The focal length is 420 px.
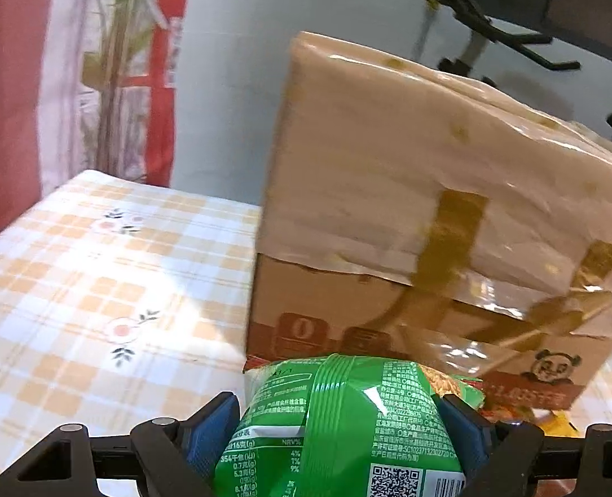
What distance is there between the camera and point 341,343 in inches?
11.36

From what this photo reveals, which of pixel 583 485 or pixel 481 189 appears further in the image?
pixel 481 189

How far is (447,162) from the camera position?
21.9 cm

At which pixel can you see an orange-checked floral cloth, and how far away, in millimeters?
[64, 302], 319 millimeters

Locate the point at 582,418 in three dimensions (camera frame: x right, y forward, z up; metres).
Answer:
(0.253, 0.303, -0.150)

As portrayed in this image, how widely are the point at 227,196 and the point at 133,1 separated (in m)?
0.860

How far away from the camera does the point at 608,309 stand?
0.820ft

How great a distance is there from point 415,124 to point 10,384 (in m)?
0.311

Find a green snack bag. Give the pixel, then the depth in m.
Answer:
(346, 454), 0.098 m

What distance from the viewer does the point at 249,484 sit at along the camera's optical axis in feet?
0.319

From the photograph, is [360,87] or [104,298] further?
[104,298]

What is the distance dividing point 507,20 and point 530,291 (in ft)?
5.514

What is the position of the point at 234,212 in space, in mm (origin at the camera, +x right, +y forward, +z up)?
(-88, 517, 45)

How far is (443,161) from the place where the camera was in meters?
0.219

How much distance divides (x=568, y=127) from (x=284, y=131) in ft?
0.527

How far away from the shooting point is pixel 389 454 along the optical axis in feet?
0.316

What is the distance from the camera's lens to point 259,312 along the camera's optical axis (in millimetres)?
284

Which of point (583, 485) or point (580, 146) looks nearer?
point (583, 485)

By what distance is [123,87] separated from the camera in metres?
0.631

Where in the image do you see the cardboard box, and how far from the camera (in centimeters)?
(436, 234), 24.1 centimeters
